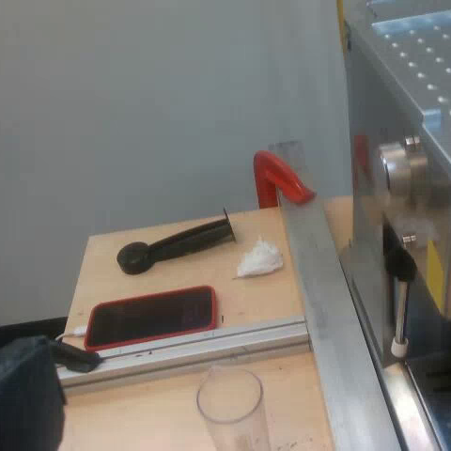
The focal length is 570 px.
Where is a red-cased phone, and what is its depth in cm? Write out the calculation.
Location: (152, 318)
Endpoints: (87, 329), (218, 305)
Size in the image = sqrt((218 - 87)**2 + (329 - 305)**2) = 133 px
Real size ~ 15.3 cm
Distance = focal length * real size / size in the image = 570 * 15.3 / 133 = 65.6 cm
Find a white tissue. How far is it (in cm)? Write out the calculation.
Location: (260, 258)
Endpoints: (241, 261), (280, 253)
Size in the image = sqrt((280 - 241)**2 + (261 - 253)**2) = 40 px
Real size ~ 5.1 cm
Distance = focal length * real size / size in the image = 570 * 5.1 / 40 = 72.7 cm
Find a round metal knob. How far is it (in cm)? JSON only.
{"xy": [401, 169], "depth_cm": 34.1}
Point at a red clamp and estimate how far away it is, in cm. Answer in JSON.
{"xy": [279, 178], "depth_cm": 77.1}
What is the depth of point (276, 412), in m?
0.556
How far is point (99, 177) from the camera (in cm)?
117.0
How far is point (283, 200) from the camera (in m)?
0.761
